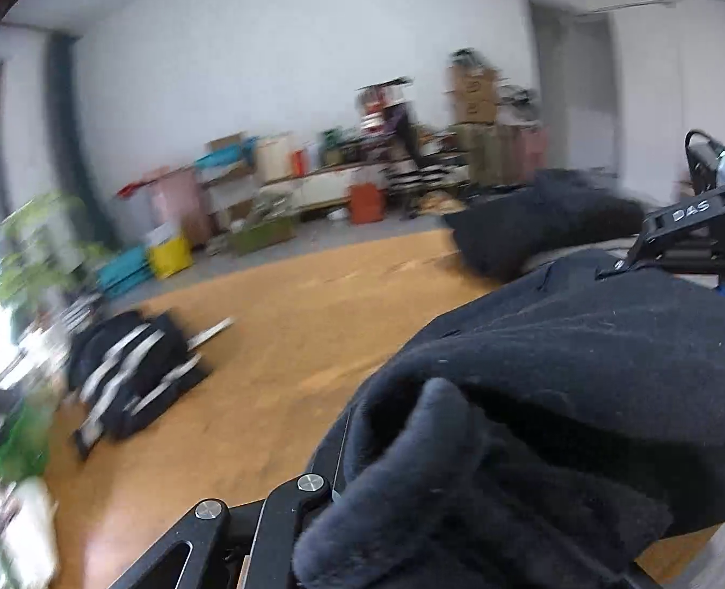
Q: What distance separates the spot at (642, 182) from the camera? Reply in plain English.
A: 2.51 m.
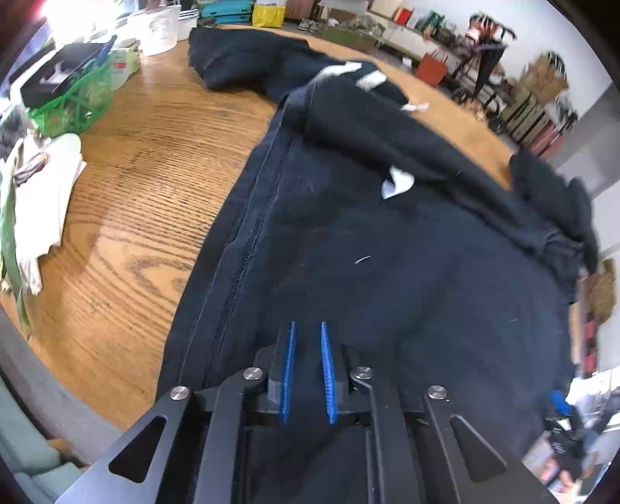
Q: What distance separates the spot at (232, 358) from the camera? Reply in plain English.
A: 0.12 m.
